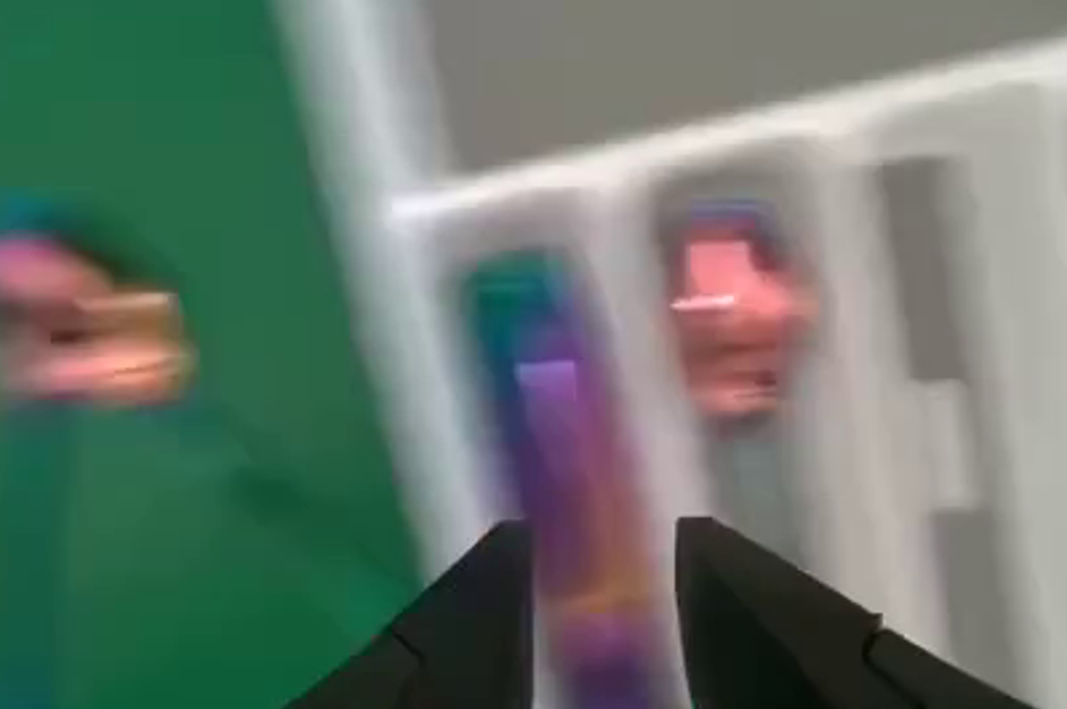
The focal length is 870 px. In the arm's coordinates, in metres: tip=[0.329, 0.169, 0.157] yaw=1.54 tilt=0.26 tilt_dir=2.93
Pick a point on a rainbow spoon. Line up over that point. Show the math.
Rainbow spoon: pixel (558, 441)
Spot straight below the gripper: (540, 438)
Offset right in the image ≈ 0.005 m
Offset up in the image ≈ -0.001 m
Image right, in the arm's axes = (cos(yaw), sin(yaw)) = (cos(1.54), sin(1.54)) = (0.031, 1.000)
Image up, in the arm's axes = (-sin(yaw), cos(yaw)) = (-1.000, 0.031)
Move = offset right × image right + offset up × image up = 0.005 × (0.031, 1.000) + (-0.001) × (-1.000, 0.031) = (0.001, 0.005) m
Target = tip + move = (0.329, 0.169) + (0.001, 0.005) = (0.330, 0.174) m
Distance to move = √(0.001² + 0.005²) = 0.005 m
Lined up already (within 0.02 m)? 0.005 < 0.02, so yes
